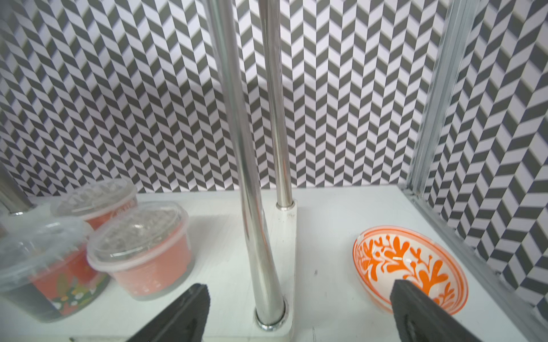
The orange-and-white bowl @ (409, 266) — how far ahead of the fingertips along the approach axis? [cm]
12.0 centimeters
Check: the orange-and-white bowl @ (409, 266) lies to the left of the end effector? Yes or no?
no
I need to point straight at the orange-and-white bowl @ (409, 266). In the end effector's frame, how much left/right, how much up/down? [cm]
15.7 centimeters right and 12.6 centimeters down
